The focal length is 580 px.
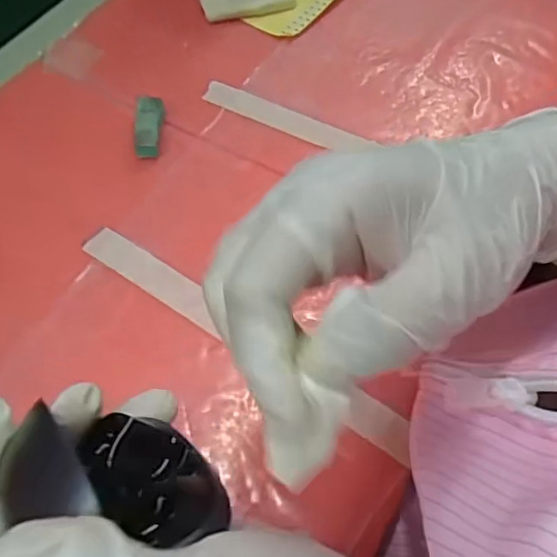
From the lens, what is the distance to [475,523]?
16.1 centimetres

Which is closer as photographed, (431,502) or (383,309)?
(383,309)

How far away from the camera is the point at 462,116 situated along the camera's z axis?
0.385 meters

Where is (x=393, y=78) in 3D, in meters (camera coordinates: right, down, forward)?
(0.080, -0.138, 0.404)

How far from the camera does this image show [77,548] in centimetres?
13.1

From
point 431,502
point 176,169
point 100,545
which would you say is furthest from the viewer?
point 176,169

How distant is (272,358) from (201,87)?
289 millimetres

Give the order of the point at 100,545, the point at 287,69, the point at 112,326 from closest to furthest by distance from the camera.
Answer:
the point at 100,545 → the point at 112,326 → the point at 287,69

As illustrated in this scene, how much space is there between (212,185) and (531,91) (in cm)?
23.4

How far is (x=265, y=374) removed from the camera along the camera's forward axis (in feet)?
0.501

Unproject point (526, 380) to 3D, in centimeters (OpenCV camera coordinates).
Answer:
(7.8, 3.2, 18.5)

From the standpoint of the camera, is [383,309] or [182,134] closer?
[383,309]

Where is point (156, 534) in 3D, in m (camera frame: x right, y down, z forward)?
(-0.034, 0.072, 0.164)

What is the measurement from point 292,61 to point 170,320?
20.8 centimetres

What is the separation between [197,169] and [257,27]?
0.463 ft

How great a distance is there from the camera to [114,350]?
297 millimetres

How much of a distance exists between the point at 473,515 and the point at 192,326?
0.583 ft

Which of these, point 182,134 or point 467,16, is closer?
point 182,134

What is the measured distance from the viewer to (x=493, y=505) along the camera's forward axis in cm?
16.6

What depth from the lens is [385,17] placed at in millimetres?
434

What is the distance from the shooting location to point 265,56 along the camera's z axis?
0.407 meters

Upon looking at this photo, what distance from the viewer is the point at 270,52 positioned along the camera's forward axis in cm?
40.9

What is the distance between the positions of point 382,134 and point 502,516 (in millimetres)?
270
